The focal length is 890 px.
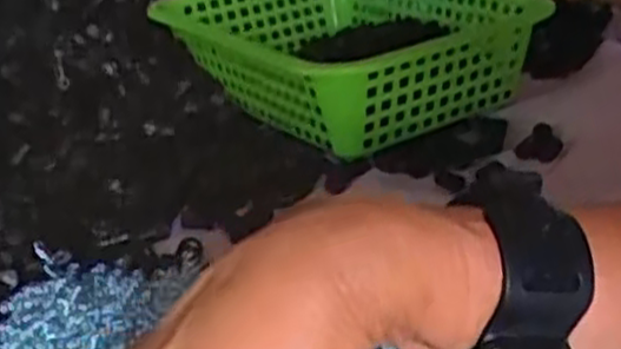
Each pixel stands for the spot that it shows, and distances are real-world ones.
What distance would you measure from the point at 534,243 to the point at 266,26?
0.531 metres

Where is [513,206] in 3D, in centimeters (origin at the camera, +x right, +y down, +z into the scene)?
(6.7, 1.1, 29.2)

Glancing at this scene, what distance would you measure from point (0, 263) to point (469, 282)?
0.299 m

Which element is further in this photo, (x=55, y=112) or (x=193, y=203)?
(x=55, y=112)

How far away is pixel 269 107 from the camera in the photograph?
65.6 centimetres

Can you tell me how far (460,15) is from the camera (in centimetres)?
69.8

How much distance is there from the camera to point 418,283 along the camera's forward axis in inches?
9.84

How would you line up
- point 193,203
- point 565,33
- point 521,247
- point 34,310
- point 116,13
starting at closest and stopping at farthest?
point 521,247 < point 34,310 < point 193,203 < point 116,13 < point 565,33

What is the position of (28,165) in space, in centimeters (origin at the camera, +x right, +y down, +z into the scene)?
(-18.2, -0.6, 58.8)

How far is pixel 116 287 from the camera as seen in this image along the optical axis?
0.421m

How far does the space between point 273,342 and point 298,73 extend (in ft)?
1.156

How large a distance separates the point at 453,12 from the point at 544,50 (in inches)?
4.87

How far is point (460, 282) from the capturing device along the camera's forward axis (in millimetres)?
263

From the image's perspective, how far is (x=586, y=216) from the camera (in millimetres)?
299

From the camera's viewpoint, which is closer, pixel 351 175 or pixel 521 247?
pixel 521 247

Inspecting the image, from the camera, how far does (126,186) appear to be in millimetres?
579

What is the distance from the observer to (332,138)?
595 millimetres

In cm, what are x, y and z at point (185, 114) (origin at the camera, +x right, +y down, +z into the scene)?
(-9.1, -4.4, 65.9)

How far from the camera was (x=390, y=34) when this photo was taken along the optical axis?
72.4cm

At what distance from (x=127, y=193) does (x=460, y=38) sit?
238mm

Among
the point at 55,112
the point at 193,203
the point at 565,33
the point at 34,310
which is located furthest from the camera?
the point at 565,33

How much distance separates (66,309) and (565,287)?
0.232 m

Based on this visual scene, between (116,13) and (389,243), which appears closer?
(389,243)
